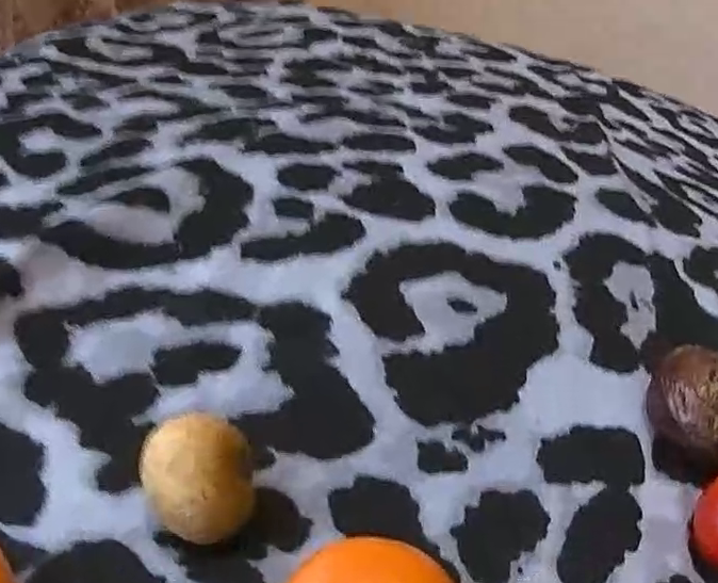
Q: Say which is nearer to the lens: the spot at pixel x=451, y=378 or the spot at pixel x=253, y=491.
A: The spot at pixel x=253, y=491.
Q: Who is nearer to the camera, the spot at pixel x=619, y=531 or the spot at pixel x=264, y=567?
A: The spot at pixel x=264, y=567.
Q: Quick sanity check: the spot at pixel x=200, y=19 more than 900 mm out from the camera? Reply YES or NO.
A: NO.
